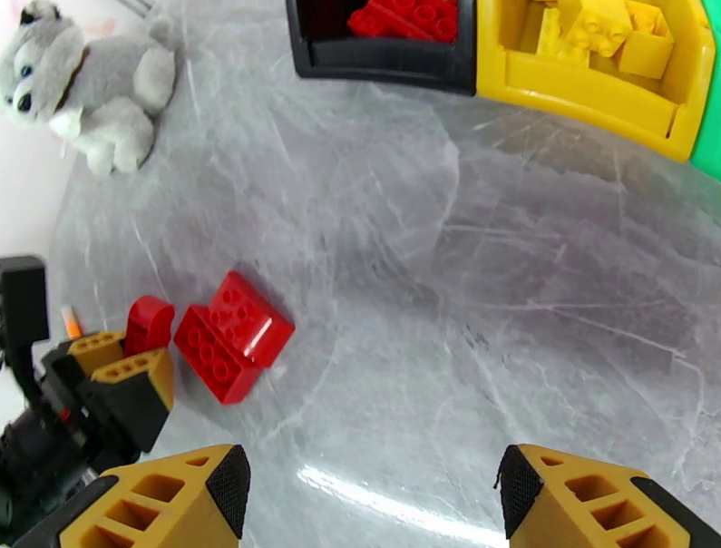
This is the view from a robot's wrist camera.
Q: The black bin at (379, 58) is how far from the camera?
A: Depth: 19.2 cm.
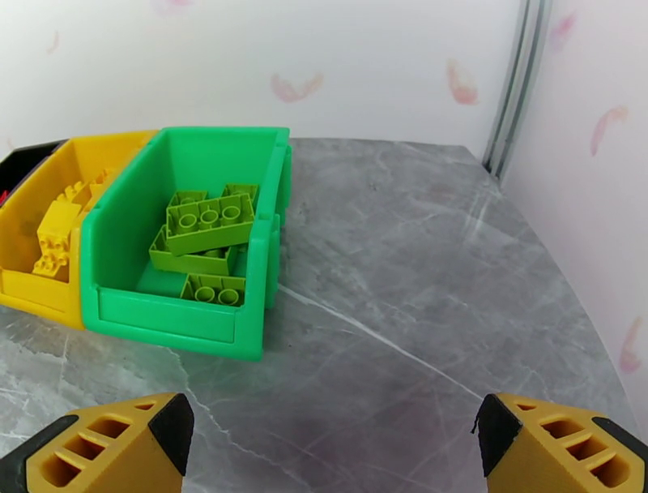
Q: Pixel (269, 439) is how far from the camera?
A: Depth: 16.6 cm.
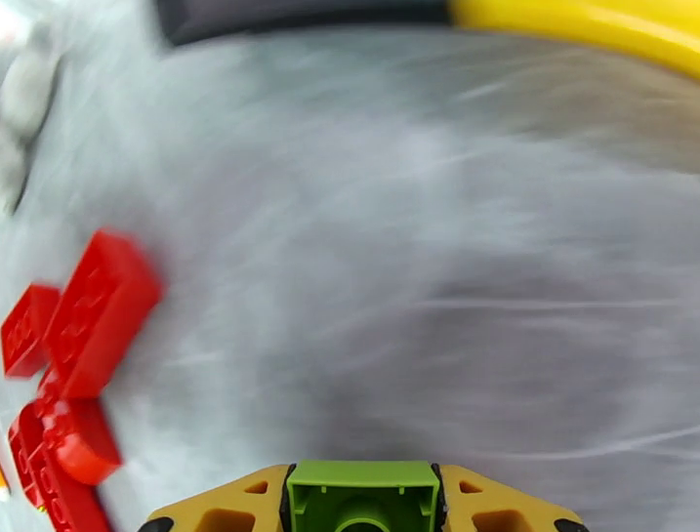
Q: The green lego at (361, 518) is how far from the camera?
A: Depth: 6.6 cm.
